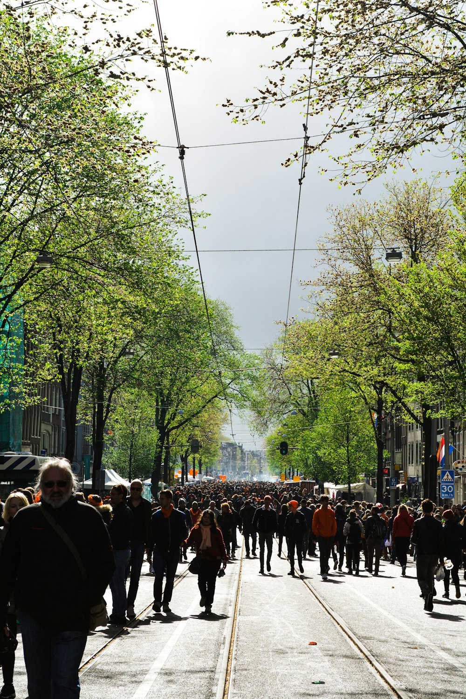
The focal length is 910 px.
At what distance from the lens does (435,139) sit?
499 inches

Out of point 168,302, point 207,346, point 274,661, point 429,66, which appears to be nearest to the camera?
point 274,661

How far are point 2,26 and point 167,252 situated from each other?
10797 mm

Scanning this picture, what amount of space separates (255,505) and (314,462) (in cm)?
3347

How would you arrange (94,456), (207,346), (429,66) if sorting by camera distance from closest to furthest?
1. (429,66)
2. (94,456)
3. (207,346)

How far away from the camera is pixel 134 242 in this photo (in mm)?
25891

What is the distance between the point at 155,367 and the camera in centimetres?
4556

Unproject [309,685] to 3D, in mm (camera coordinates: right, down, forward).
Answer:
(681, 2985, 8070)

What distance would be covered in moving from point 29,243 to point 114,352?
55.8ft

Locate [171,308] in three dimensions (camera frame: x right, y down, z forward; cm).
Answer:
(-215, -141, 3169)

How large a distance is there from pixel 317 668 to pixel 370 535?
15142mm

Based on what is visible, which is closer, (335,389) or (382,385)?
(382,385)

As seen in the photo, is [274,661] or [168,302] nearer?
[274,661]

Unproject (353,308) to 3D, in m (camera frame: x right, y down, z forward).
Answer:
(4.67, -1.59, 35.19)

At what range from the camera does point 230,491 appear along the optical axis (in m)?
68.6

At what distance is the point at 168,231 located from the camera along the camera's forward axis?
3194 centimetres

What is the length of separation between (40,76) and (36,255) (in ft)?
26.0

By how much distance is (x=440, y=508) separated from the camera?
2733 centimetres

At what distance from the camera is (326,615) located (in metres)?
13.7

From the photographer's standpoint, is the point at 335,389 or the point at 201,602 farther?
the point at 335,389

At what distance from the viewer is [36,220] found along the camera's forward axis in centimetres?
2438

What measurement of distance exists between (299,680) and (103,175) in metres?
18.4

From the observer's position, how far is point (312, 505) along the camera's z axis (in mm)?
26734
